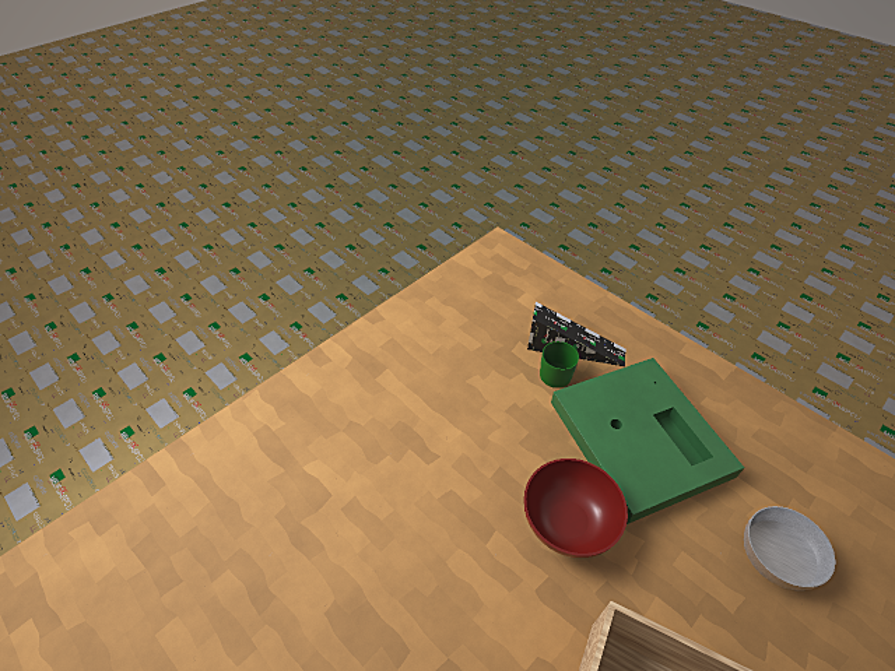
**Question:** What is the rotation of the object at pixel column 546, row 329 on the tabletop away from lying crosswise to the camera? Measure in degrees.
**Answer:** 13

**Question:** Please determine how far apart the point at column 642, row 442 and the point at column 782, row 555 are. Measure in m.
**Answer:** 0.217

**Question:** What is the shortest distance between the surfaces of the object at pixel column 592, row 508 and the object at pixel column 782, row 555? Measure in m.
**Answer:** 0.155

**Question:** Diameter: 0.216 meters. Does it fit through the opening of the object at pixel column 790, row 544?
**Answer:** No

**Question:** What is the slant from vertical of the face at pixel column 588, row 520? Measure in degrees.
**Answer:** 85

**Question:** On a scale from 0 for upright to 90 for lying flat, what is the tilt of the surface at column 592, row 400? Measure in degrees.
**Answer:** 90

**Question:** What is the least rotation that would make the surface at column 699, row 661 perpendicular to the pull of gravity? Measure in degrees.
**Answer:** 90

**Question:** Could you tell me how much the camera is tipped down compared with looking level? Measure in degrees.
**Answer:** 49

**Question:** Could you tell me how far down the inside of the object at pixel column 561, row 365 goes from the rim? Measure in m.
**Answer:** 0.050

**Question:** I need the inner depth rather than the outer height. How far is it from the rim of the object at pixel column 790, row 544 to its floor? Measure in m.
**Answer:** 0.028

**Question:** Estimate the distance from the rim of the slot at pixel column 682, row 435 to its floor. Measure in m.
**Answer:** 0.025

